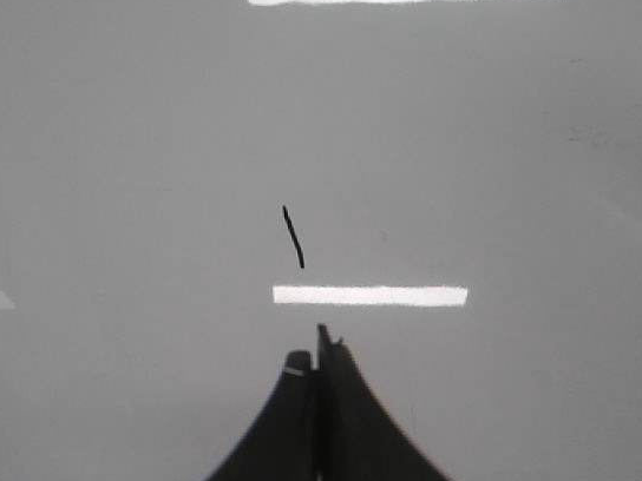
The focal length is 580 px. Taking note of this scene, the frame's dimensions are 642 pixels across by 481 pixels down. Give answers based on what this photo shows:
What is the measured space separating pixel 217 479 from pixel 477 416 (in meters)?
0.31

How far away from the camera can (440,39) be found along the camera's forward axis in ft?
1.33

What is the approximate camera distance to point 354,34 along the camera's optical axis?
1.333ft

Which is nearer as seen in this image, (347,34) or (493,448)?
(493,448)

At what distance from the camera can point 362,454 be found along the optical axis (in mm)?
76

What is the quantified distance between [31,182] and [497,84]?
322mm

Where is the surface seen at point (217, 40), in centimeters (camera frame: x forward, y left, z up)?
(40.6, 7.2, 14.0)

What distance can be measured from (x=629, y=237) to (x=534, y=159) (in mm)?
77

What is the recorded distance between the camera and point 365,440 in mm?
80

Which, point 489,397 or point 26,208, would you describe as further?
point 26,208

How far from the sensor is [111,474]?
0.35m

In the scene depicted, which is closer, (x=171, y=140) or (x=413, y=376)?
(x=413, y=376)

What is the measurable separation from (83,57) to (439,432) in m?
0.34

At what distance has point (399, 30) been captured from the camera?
0.41 metres

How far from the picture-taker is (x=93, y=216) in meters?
0.38

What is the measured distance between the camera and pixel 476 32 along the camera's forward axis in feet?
1.33

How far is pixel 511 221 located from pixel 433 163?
6.3cm

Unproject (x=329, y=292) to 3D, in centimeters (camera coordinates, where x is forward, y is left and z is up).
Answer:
(37.2, -0.6, -3.4)

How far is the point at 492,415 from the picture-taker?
357mm

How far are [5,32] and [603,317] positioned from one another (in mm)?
445

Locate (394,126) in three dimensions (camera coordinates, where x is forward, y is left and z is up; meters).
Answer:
(0.394, -0.050, 0.077)
